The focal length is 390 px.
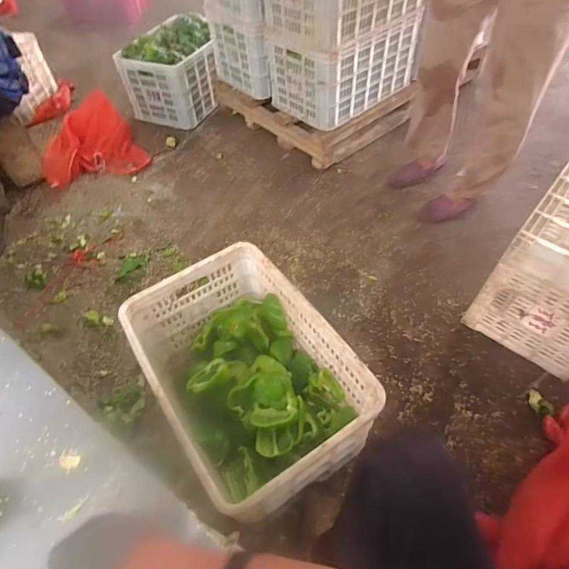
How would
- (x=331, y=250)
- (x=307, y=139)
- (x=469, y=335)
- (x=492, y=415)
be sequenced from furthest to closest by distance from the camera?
(x=307, y=139), (x=331, y=250), (x=469, y=335), (x=492, y=415)

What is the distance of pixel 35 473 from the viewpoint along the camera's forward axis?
0.578m

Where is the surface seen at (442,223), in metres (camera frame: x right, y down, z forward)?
(0.531, -0.205, 1.316)

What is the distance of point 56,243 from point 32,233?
110mm

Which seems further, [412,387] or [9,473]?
[412,387]

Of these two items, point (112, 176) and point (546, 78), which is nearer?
point (546, 78)

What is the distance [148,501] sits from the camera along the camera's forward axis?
1.783 feet

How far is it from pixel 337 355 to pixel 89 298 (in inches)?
33.10

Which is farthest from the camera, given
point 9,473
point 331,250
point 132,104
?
point 132,104

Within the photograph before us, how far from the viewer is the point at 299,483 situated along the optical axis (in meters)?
0.747

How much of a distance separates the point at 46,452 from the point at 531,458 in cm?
98.6

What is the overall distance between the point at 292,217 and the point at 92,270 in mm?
697

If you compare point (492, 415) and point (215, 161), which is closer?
point (492, 415)

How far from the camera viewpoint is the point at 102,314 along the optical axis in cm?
118.3

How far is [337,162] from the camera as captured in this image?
1525mm

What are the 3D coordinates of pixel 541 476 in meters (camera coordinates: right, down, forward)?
(0.504, 0.376, 0.767)

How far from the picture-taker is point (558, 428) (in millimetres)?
874

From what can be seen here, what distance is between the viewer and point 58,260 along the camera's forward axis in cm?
132.0

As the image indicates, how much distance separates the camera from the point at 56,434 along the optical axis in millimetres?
609

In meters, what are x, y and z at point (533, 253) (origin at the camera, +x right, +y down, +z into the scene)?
(0.526, -0.066, 0.824)

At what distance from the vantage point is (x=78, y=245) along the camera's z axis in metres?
1.356

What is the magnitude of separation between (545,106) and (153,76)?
5.447 ft

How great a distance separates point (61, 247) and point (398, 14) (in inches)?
55.25
